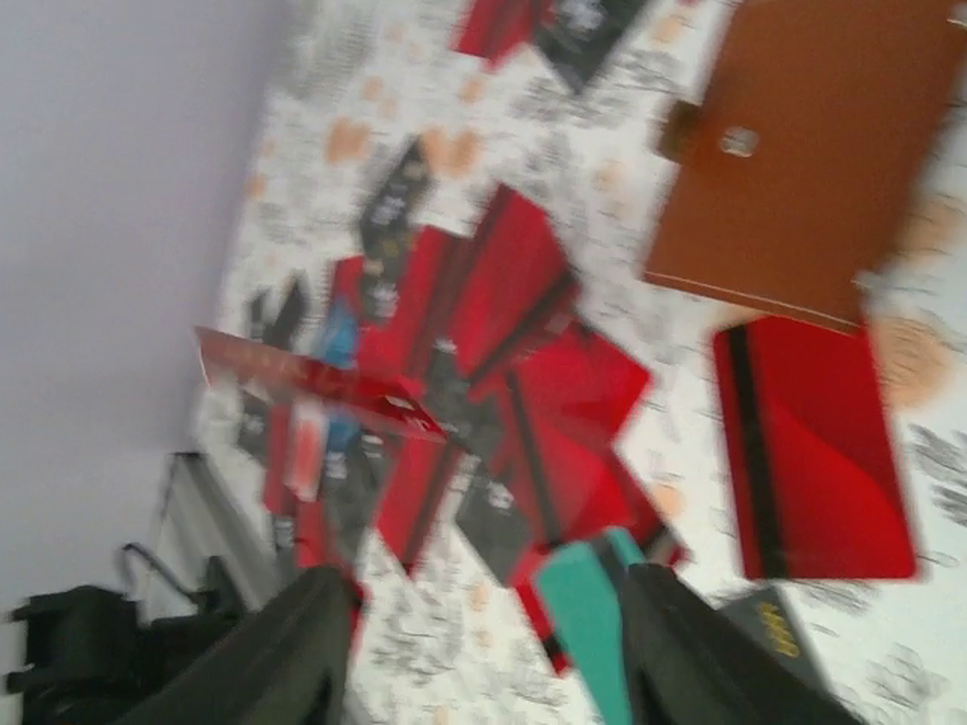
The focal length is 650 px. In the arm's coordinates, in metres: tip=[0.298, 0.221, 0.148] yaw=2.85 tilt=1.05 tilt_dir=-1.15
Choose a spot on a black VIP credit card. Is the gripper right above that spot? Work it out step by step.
Black VIP credit card: at (759, 612)
Going straight down, the gripper lands at: (874, 572)
Offset right in the picture: about -0.036 m
Offset up in the picture: about -0.013 m
Picture right, in the arm's axes = (cos(yaw), sin(yaw)) = (cos(2.85), sin(2.85)) = (-0.958, 0.287)
Picture up, in the arm's axes = (-sin(yaw), cos(yaw)) = (-0.287, -0.958)
Move = offset right * picture right + offset up * picture up = -0.036 * (-0.958, 0.287) + (-0.013) * (-0.287, -0.958) = (0.038, 0.002) m
Target = tip + move = (0.298, 0.221) + (0.038, 0.002) = (0.336, 0.223) m
Length of the move = sqrt(0.038^2 + 0.002^2) = 0.038 m
Lined up (within 0.02 m)? 0.038 >= 0.02, so no
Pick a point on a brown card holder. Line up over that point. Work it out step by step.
Brown card holder: at (800, 147)
Going straight down, the gripper lands at: (874, 572)
Offset right in the picture: about 0.005 m, after correcting for the viewing angle (in raw pixels, the point is left of the landing spot)
Offset up in the picture: about 0.127 m
Picture right, in the arm's axes = (cos(yaw), sin(yaw)) = (cos(2.85), sin(2.85)) = (-0.958, 0.287)
Picture up, in the arm's axes = (-sin(yaw), cos(yaw)) = (-0.287, -0.958)
Move = offset right * picture right + offset up * picture up = 0.005 * (-0.958, 0.287) + 0.127 * (-0.287, -0.958) = (-0.041, -0.120) m
Target = tip + move = (0.298, 0.221) + (-0.041, -0.120) = (0.257, 0.101) m
Length of the move = sqrt((-0.041)^2 + (-0.120)^2) = 0.127 m
Already lined up (within 0.02 m)? 0.127 >= 0.02, so no
